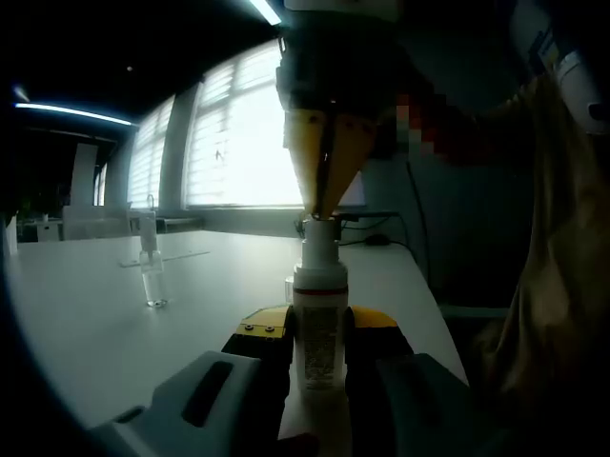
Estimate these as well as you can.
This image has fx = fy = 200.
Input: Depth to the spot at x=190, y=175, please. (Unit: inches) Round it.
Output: 73in, roughly.
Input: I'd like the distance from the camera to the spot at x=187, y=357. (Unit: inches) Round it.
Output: Estimated at 4in.
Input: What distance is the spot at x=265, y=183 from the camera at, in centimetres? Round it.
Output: 151cm, roughly.
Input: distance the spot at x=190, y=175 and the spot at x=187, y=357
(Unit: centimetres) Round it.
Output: approx 219cm
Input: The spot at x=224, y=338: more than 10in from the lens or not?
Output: No
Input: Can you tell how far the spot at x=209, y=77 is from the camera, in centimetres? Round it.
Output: The camera is 184cm from the spot at x=209, y=77.
